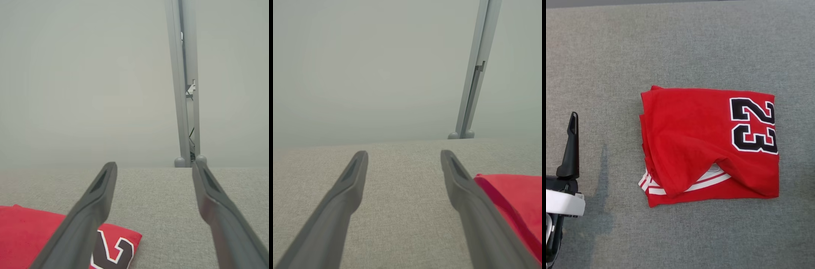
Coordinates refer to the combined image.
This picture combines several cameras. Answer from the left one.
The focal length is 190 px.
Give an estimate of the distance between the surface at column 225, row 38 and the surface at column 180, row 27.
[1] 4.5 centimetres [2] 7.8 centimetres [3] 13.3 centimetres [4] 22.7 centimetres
3
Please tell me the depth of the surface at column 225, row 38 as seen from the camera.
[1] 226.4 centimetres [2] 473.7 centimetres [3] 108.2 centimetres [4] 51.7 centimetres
4
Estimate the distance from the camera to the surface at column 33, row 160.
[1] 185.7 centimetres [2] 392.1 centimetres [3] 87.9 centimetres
3
